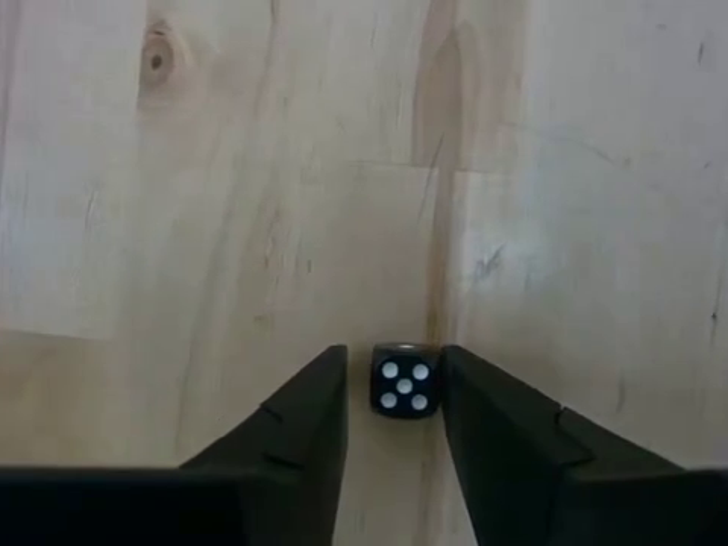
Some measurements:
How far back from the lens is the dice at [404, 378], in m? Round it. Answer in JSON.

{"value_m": 0.10}

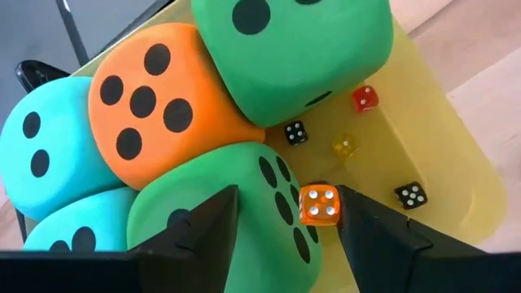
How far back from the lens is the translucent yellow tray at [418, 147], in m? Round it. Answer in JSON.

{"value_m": 0.17}

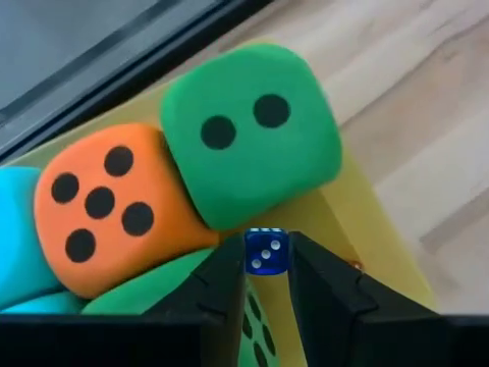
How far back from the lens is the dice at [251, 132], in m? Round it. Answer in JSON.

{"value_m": 0.15}

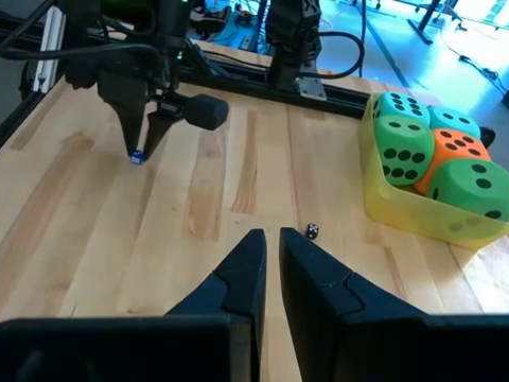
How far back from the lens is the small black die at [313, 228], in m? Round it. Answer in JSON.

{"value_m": 0.42}

